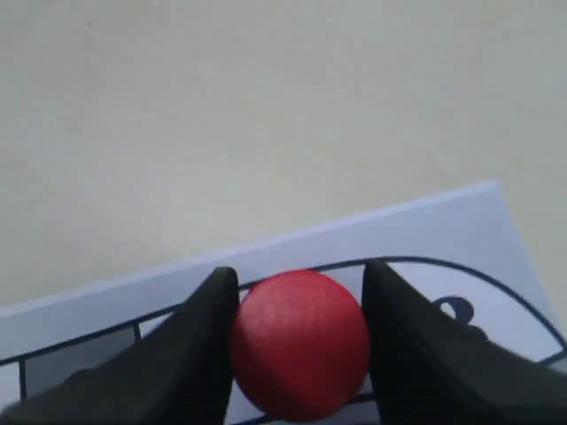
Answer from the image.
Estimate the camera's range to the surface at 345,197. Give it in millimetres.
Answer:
I'd say 179 millimetres.
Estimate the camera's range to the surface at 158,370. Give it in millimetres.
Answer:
I'd say 67 millimetres.
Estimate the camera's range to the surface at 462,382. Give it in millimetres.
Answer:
I'd say 61 millimetres.
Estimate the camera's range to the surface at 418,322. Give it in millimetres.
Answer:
I'd say 82 millimetres.
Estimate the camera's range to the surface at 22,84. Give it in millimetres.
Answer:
I'd say 219 millimetres.
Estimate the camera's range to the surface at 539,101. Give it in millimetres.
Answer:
I'd say 186 millimetres.
